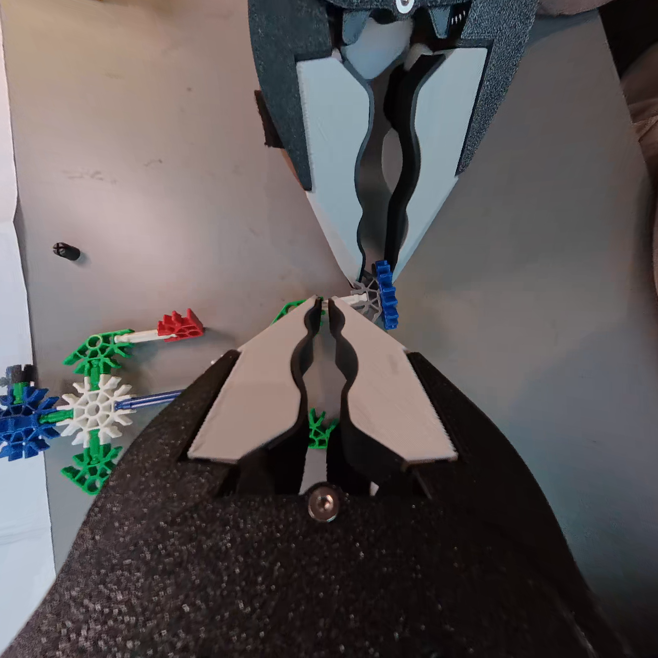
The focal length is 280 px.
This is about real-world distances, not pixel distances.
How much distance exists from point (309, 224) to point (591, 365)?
0.195 m

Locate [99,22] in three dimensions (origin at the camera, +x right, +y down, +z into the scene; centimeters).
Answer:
(-15.8, -21.2, 19.1)

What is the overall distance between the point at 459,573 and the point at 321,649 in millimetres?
23

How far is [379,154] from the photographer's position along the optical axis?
0.597 feet

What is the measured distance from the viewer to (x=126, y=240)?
0.178 metres

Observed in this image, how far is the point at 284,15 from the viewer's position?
8.3 cm

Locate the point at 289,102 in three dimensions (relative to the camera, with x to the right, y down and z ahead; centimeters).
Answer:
(-1.4, -8.0, 9.7)

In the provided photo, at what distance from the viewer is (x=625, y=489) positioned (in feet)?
0.531

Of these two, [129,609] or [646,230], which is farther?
[646,230]

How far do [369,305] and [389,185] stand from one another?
85 millimetres

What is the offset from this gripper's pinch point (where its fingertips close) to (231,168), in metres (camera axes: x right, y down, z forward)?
(-0.064, -0.092, 0.030)

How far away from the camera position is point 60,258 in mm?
177

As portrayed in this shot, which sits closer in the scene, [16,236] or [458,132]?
[458,132]

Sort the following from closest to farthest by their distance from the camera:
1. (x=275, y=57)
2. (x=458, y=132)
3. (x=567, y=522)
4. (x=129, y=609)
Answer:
(x=129, y=609) < (x=275, y=57) < (x=458, y=132) < (x=567, y=522)

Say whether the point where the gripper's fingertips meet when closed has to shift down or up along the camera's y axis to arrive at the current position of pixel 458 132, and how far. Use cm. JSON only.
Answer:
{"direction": "up", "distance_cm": 6.5}

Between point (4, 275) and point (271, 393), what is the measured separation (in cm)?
21.9

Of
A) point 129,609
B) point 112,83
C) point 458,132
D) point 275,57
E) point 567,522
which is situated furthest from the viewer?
point 112,83

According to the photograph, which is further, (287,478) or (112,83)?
(112,83)

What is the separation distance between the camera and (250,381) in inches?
3.31

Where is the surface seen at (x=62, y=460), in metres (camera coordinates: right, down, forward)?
(-0.160, 0.079, 0.166)

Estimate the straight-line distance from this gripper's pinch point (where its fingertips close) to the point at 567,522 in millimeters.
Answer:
188

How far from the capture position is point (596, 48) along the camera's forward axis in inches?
7.33

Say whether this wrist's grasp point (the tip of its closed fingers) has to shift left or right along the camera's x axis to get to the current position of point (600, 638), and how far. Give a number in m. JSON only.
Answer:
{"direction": "right", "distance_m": 0.040}

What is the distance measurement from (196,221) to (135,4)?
0.163 meters

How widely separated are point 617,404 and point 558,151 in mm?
164

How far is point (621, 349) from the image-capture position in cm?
16.9

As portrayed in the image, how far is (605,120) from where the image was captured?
18.2 cm
